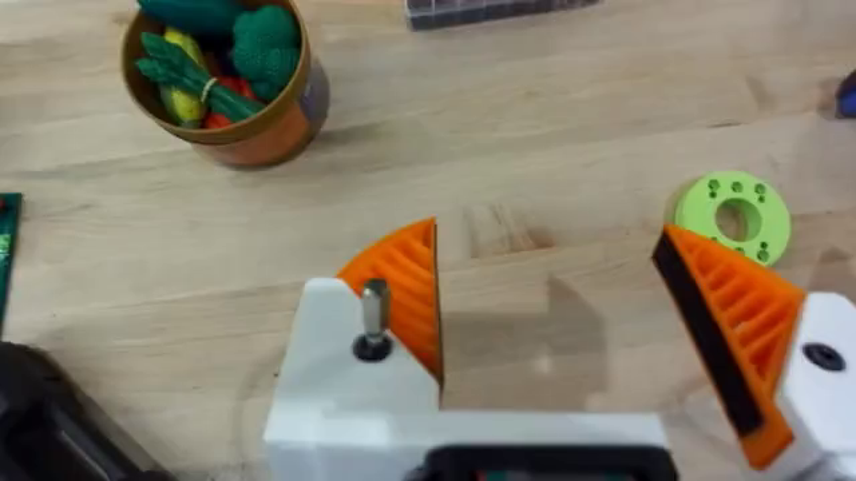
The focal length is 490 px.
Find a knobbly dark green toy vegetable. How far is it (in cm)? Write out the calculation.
Position in the image: (265, 54)
Opposite edges: (233, 53), (298, 53)
Size in the image = 298 - 233 = 65 px
Real size: about 4.0 cm
Distance = focal length * real size / size in the image = 490 * 4.0 / 65 = 30.2 cm
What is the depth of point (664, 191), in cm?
37.5
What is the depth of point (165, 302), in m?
0.357
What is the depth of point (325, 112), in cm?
38.2
